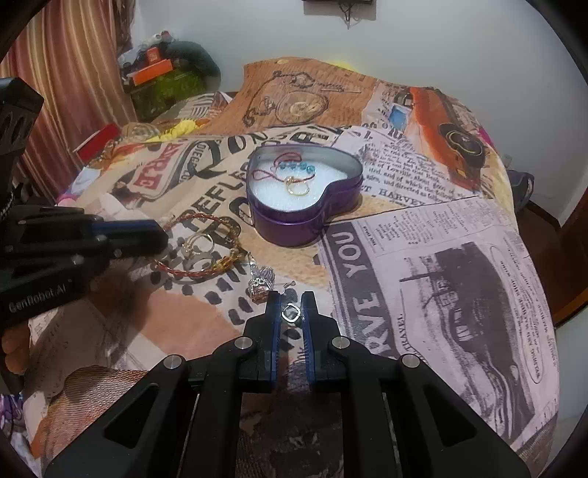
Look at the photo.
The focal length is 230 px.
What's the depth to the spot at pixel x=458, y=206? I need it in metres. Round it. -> Around 0.19 m.
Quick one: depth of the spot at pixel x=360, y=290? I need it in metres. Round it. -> Close to 0.14 m.
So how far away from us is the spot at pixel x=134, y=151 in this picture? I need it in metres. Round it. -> It's roughly 0.30 m from the lens.
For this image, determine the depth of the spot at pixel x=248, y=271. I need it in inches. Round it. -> 6 in, roughly.
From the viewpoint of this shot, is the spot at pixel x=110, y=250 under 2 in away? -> No.
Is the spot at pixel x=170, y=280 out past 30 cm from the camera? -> No.
